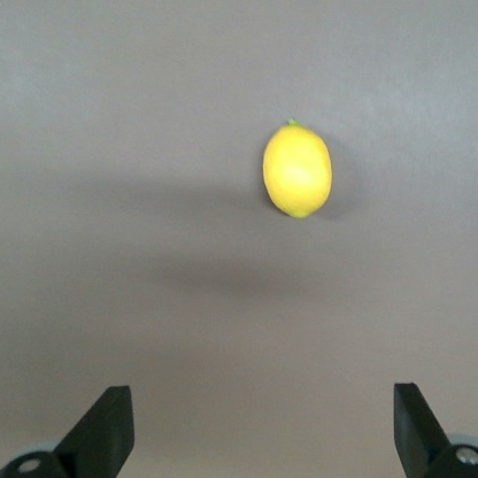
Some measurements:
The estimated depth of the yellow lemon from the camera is 384 mm.
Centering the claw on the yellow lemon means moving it 16 mm right and 90 mm up.
